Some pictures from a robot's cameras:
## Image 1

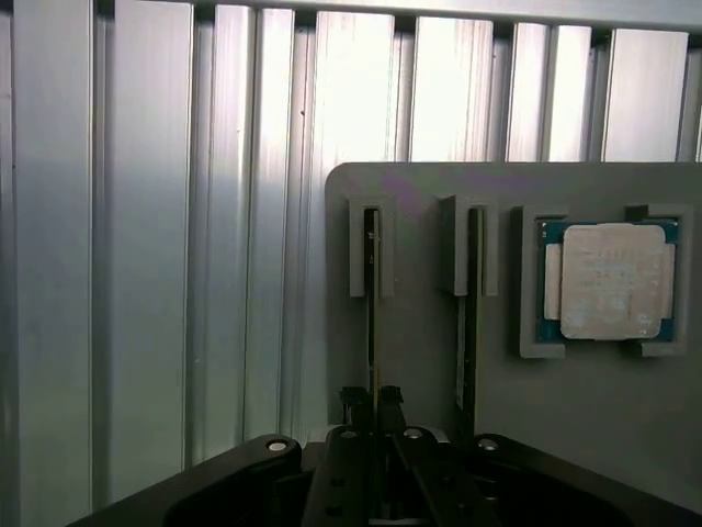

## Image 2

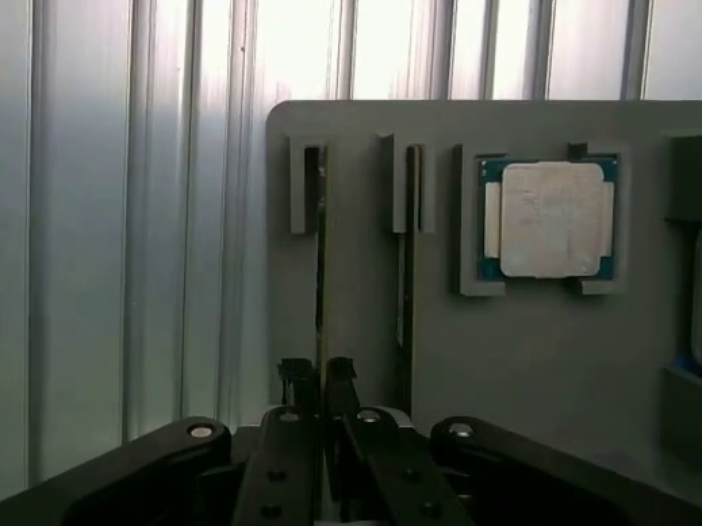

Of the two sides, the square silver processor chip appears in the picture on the right.
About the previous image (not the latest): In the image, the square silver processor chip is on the right.
